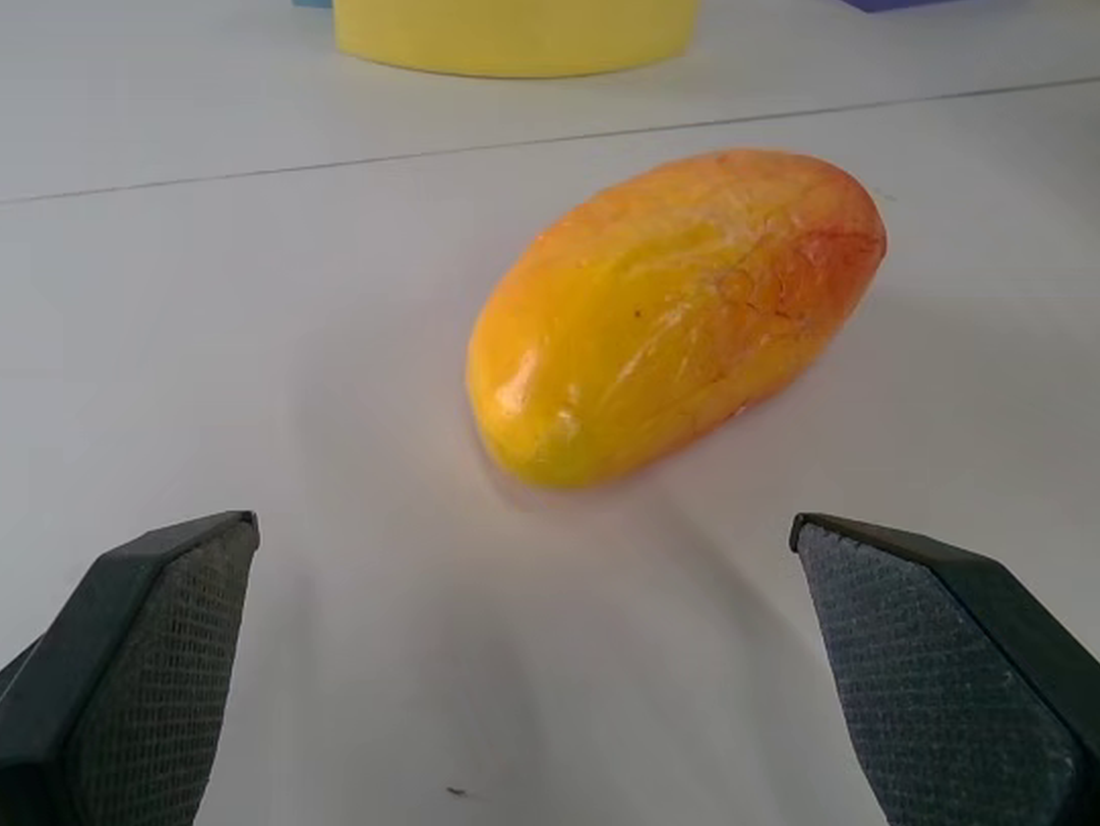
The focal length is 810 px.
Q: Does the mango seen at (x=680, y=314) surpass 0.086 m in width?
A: Nope
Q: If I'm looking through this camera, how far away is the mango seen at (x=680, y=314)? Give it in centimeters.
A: 13.4 cm
